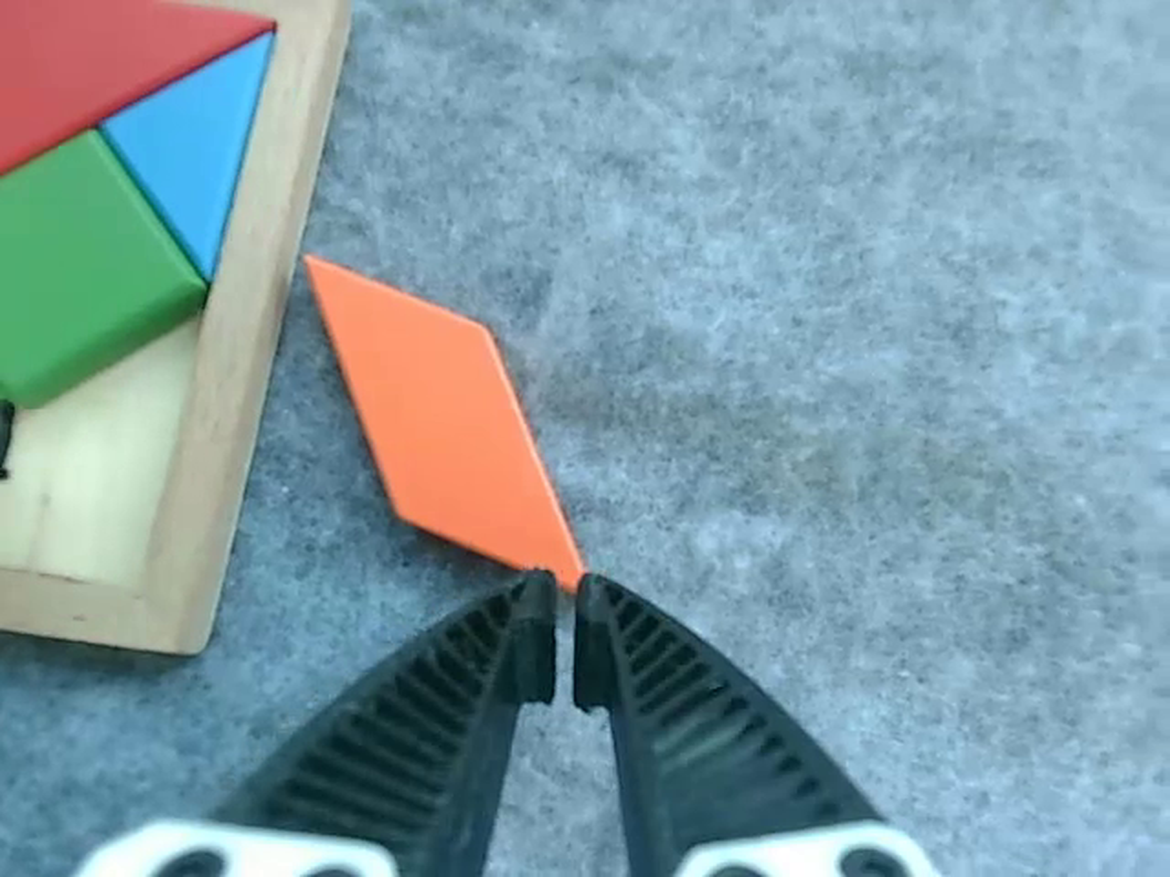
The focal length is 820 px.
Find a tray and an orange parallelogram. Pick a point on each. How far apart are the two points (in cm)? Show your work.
Tray: pixel (236, 364), depth ≈ 13.8 cm
Orange parallelogram: pixel (437, 422), depth ≈ 13.5 cm
Gap across the image ≈ 3.5 cm
Depth gap = 13.8 − 13.5 = 0.3 cm
Distance = √(gap across the image² + depth gap²) = √(3.5² + 0.3²) = 3.5 cm
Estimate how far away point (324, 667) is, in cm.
13.5
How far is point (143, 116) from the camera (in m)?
0.143
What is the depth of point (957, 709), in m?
0.144
